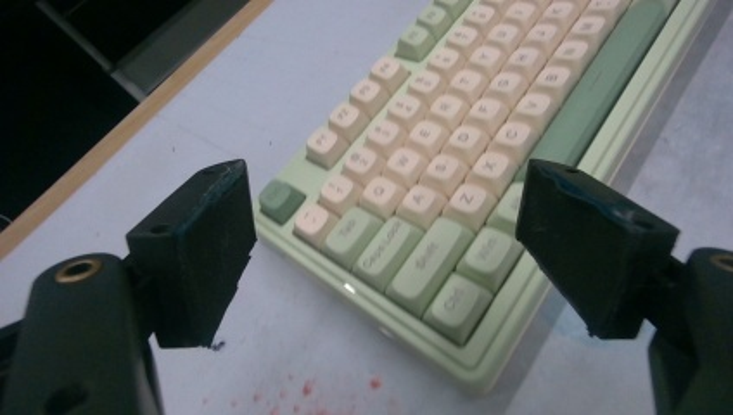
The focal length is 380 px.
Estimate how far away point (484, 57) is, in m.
0.196
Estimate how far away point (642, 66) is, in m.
0.171
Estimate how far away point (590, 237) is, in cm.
8.0
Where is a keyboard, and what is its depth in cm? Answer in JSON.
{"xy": [512, 82], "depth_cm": 18.3}
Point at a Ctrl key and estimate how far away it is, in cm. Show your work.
Position in the image: (457, 310)
Opposite edges: (442, 332), (473, 284)
Size in the image = sqrt((473 - 442)**2 + (332 - 284)**2) = 57 px
Physical size ~ 2.1 cm
Distance = focal length * physical size / size in the image = 380 * 2.1 / 57 = 14.0 cm
